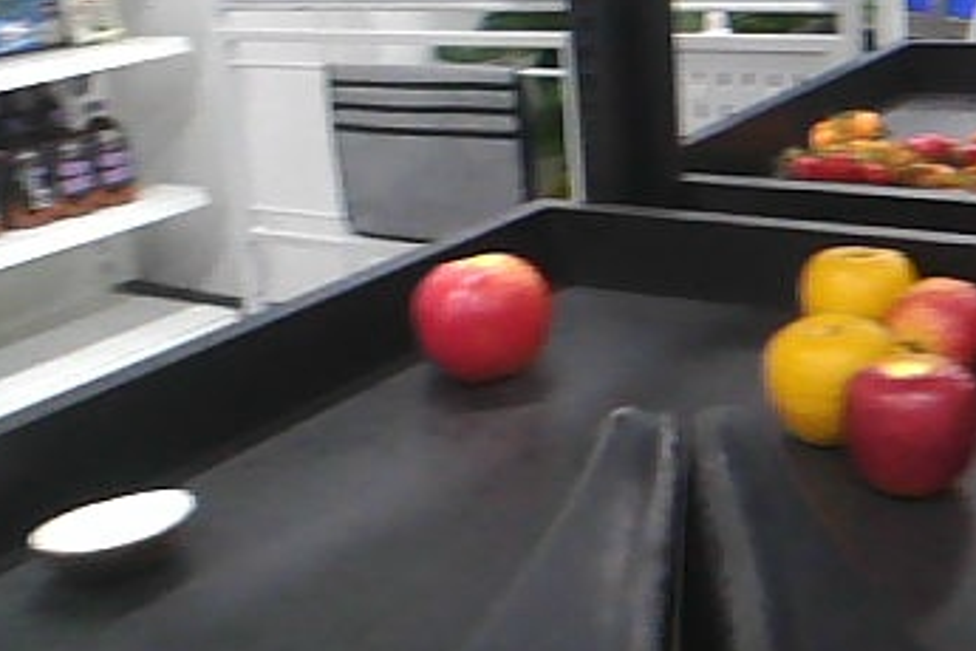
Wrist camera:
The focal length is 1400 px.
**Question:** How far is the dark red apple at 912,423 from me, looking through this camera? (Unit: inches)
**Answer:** 30.1 in

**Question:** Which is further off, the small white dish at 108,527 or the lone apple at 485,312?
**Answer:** the lone apple

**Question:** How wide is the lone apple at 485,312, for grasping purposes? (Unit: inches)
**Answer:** 3.8 in

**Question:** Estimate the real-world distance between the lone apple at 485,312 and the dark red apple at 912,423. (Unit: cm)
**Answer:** 33.9 cm

